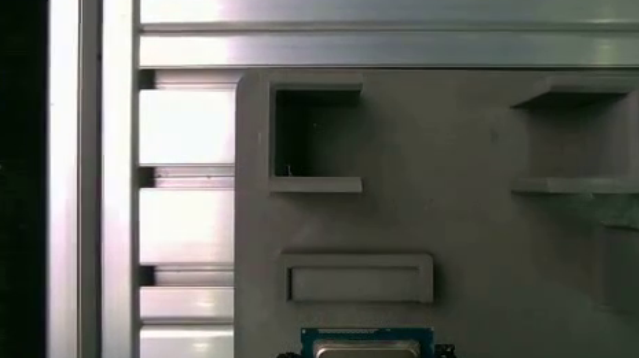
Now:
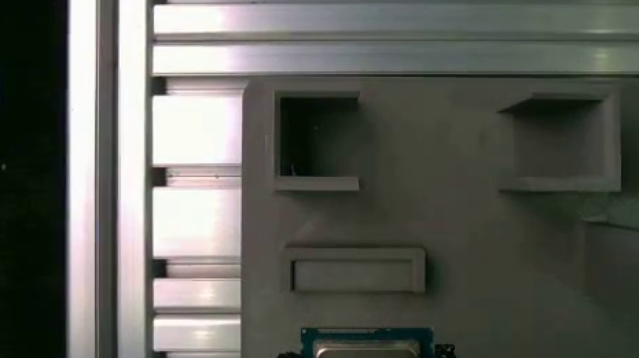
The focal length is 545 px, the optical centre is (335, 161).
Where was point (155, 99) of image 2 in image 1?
[143, 94]
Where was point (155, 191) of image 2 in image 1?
[142, 192]
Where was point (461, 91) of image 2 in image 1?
[470, 85]
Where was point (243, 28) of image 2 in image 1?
[237, 17]
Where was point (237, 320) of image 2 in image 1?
[229, 331]
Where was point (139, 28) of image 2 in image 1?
[125, 17]
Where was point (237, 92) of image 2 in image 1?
[229, 86]
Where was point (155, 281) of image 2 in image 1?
[142, 289]
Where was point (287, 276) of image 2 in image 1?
[284, 284]
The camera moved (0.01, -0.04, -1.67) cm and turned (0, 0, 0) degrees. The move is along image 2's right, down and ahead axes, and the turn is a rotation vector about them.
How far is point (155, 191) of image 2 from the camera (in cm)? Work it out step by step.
Same point in image 1: (142, 192)
Lens distortion: small
Corrected for the turn = (142, 192) rotated by (0, 0, 0) degrees = (142, 192)
Disparity in x = 142 − 155 = -13 px
Pixels from centre = 142 − 335 = -193 px
Depth = (focal length × move right − pixels from centre × move ahead) / disparity = (545 × 0.01 − (-193) × (-1.67)) / (-13) = (5.45 − 322.31) / (-13) = -316.86 / (-13) = 24.4 cm
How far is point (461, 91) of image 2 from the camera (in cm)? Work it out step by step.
Same point in image 1: (470, 85)
Lens distortion: small
Corrected for the turn = (470, 85) rotated by (0, 0, 0) degrees = (470, 85)
Disparity in x = 470 − 461 = 9 px, too small to triangulate
Depth ≈ 23.2 cm
